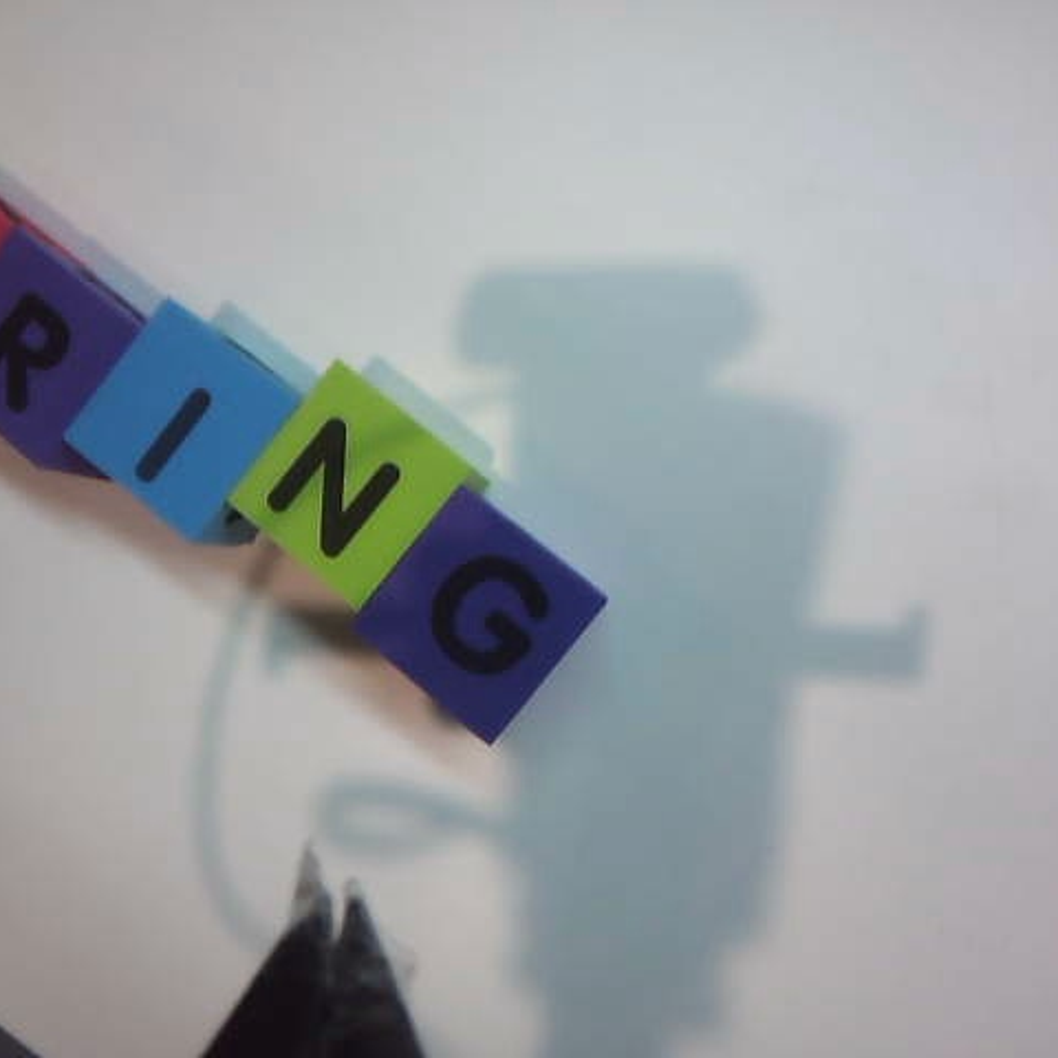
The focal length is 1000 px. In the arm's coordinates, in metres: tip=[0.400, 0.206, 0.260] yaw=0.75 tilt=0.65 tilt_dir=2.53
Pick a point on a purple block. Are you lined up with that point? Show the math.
Purple block: at (481, 611)
Where the gripper would land, going straight down: (499, 722)
Offset right in the image ~ -0.005 m
Offset up in the image ~ 0.030 m
Image right, in the arm's axes = (cos(yaw), sin(yaw)) = (cos(0.75), sin(0.75)) = (0.732, 0.682)
Image up, in the arm's axes = (-sin(yaw), cos(yaw)) = (-0.682, 0.732)
Move = offset right * image right + offset up * image up = -0.005 * (0.732, 0.682) + 0.030 * (-0.682, 0.732) = (-0.024, 0.019) m
New position = tip + move = (0.400, 0.206) + (-0.024, 0.019) = (0.376, 0.225) m
Length of the move = sqrt((-0.024)**2 + 0.019**2) = 0.031 m
Lined up (within 0.02 m)? 0.031 >= 0.02, so no
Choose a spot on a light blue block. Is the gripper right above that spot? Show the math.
Light blue block: at (177, 424)
Where the gripper would land, going straight down: (499, 722)
Offset right in the image ~ -0.092 m
Offset up in the image ~ 0.080 m
Image right, in the arm's axes = (cos(yaw), sin(yaw)) = (cos(0.75), sin(0.75)) = (0.732, 0.682)
Image up, in the arm's axes = (-sin(yaw), cos(yaw)) = (-0.682, 0.732)
Move = offset right * image right + offset up * image up = -0.092 * (0.732, 0.682) + 0.080 * (-0.682, 0.732) = (-0.122, -0.004) m
New position = tip + move = (0.400, 0.206) + (-0.122, -0.004) = (0.278, 0.202) m
Length of the move = sqrt((-0.122)**2 + (-0.004)**2) = 0.122 m
Lined up (within 0.02 m)? 0.122 >= 0.02, so no
